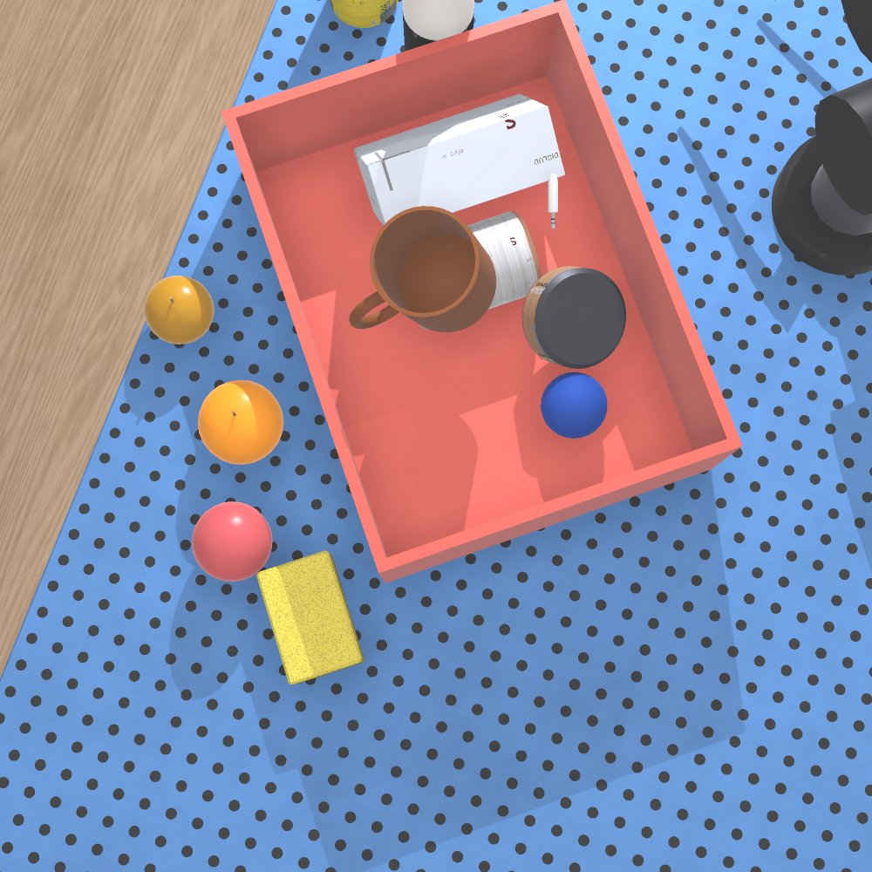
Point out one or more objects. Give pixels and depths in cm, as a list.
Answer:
- ball (232, 541): 104.8 cm
- can (574, 316): 107.7 cm

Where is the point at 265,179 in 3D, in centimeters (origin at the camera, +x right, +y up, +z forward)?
(-15.5, 23.3, 117.0)

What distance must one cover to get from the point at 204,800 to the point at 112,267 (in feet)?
3.834

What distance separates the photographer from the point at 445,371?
44.77 inches

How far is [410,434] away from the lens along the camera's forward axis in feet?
3.698

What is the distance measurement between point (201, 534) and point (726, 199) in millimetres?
554

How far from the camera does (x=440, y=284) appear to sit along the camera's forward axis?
1.068 m

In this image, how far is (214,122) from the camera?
2086mm

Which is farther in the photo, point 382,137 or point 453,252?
point 382,137

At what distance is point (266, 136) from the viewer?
43.64 inches

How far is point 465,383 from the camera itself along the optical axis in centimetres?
113.5

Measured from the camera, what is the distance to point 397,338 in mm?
1143

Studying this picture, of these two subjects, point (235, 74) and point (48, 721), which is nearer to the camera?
point (48, 721)

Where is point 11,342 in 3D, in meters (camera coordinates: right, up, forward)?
(-0.665, 0.147, 2.022)

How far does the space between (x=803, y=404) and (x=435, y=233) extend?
36.1 centimetres

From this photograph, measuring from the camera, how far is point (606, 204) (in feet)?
3.710

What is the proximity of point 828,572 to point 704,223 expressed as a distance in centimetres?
32.8

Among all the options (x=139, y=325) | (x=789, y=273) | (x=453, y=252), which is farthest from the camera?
(x=139, y=325)
